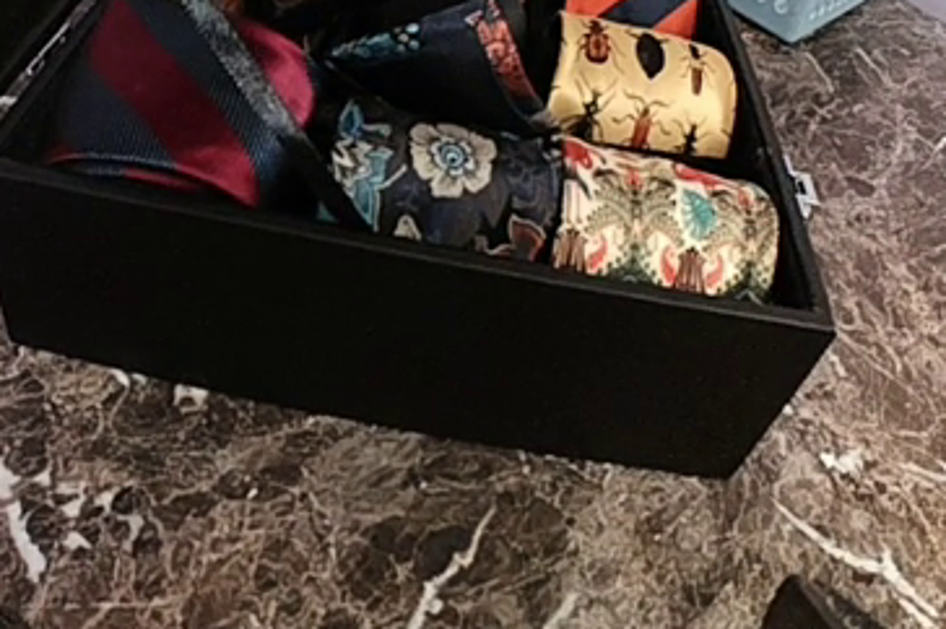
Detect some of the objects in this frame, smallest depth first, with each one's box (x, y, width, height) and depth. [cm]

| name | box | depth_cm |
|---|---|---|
| rolled necktie | [333, 99, 228, 161] | 23.8 |
| rolled necktie | [554, 140, 226, 162] | 25.1 |
| rolled necktie | [548, 13, 190, 146] | 30.6 |

